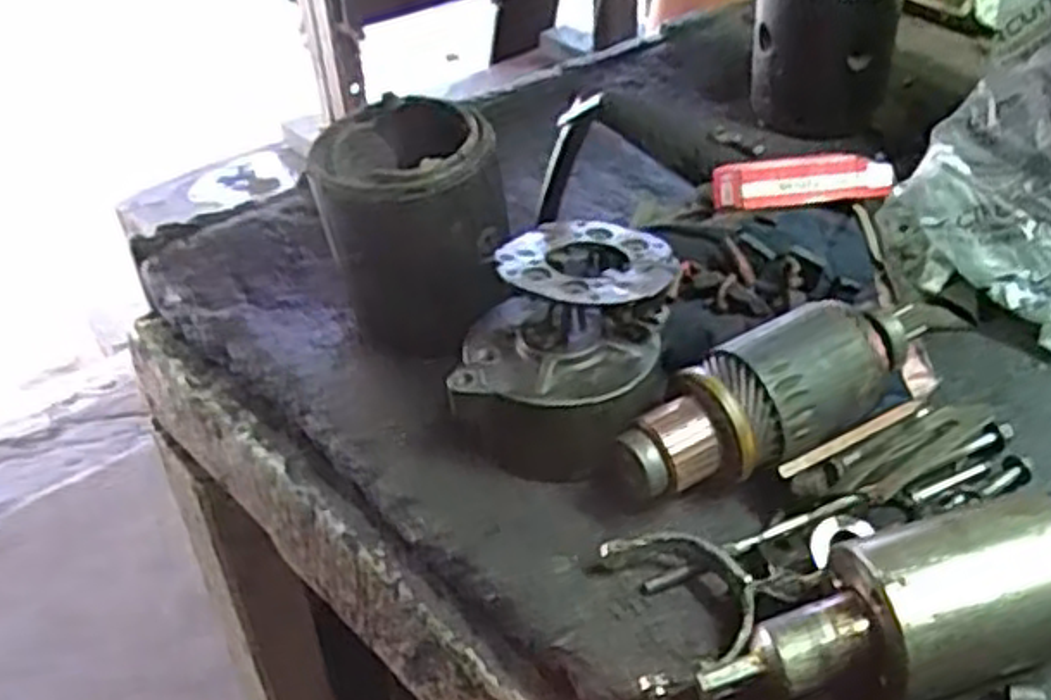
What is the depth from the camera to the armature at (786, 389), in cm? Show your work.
Edges: (610, 469), (926, 322)
Real span parallel to the image plane ≈ 13.7 cm
Apparent span = √((926 − 610)² + (469 − 322)²) = 349 px
Focal length ≈ 1020 px
Depth = focal length × real span / apparent span = 1020 × 13.7 / 349 = 40.0 cm
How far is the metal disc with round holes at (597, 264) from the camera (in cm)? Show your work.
Edges: (494, 264), (680, 264)
Real span parallel to the image plane ≈ 7.4 cm
Apparent span = 680 − 494 = 186 px
Depth = focal length × real span / apparent span = 1020 × 7.4 / 186 = 40.6 cm
